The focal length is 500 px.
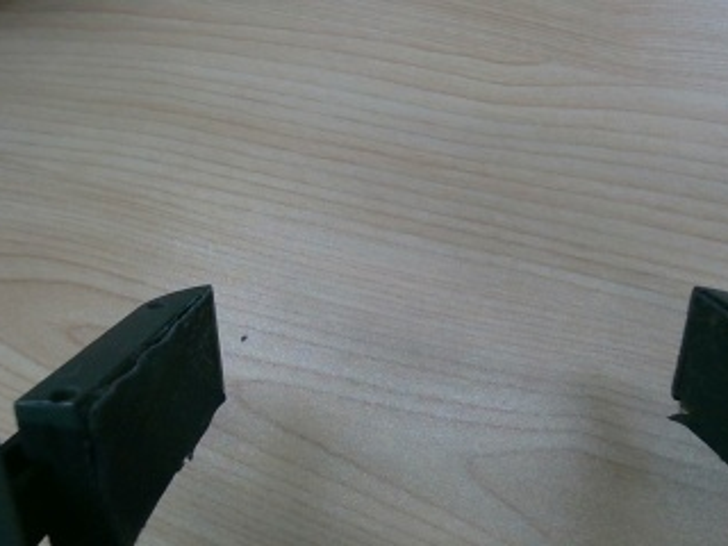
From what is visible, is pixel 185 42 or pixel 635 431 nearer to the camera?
pixel 635 431

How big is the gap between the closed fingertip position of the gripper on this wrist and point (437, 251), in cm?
2.6

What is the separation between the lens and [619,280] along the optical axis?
0.12 metres

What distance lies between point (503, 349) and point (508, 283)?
0.02 metres

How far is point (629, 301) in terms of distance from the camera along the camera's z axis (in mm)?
120

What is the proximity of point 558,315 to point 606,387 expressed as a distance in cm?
2.0

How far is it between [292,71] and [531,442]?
139 millimetres

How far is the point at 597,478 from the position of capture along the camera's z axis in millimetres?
104

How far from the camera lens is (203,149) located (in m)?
0.16

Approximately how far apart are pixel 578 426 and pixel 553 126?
9.0cm

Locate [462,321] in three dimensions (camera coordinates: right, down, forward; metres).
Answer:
(0.025, 0.012, 0.124)

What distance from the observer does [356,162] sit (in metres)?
0.15

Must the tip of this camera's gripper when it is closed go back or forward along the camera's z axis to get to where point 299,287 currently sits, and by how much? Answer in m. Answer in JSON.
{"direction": "forward", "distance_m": 0.023}

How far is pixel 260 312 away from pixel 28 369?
61mm

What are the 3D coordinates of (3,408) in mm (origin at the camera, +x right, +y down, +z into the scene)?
(-89, 34, 129)

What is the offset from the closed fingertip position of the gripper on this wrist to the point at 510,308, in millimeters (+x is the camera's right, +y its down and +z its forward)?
(20, 3, 12)

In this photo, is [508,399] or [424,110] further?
[424,110]

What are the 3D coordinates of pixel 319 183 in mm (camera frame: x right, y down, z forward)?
(-13, -27, 149)

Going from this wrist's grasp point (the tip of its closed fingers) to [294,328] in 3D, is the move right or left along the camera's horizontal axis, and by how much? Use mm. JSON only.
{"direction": "left", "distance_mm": 35}

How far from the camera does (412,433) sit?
114 mm

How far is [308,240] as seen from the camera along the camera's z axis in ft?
0.46

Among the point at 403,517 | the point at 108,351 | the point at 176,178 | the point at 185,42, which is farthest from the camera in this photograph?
the point at 185,42

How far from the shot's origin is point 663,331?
11.6cm

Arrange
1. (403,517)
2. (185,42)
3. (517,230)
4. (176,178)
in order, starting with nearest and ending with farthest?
(403,517)
(517,230)
(176,178)
(185,42)

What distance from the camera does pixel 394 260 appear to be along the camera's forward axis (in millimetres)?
134

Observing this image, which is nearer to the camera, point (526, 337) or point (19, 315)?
point (526, 337)

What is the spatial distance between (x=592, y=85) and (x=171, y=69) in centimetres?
14.4
